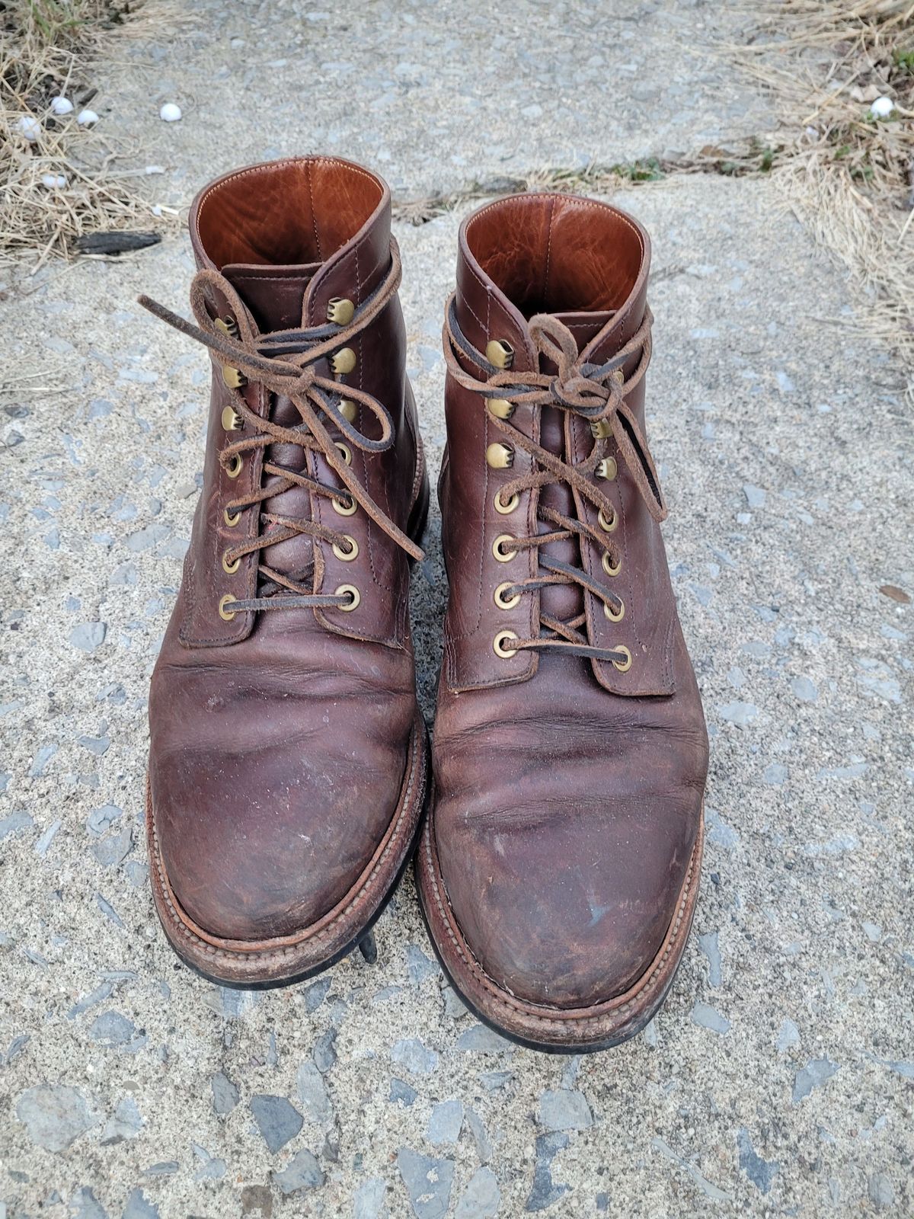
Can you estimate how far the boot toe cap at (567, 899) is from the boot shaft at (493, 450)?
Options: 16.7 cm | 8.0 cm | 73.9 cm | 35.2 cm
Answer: 16.7 cm
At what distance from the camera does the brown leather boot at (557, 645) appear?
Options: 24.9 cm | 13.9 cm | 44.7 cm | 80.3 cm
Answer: 44.7 cm
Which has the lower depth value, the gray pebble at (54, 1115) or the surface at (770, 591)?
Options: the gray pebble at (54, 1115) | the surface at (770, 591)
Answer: the gray pebble at (54, 1115)
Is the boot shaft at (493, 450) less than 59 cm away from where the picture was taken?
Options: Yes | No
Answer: Yes
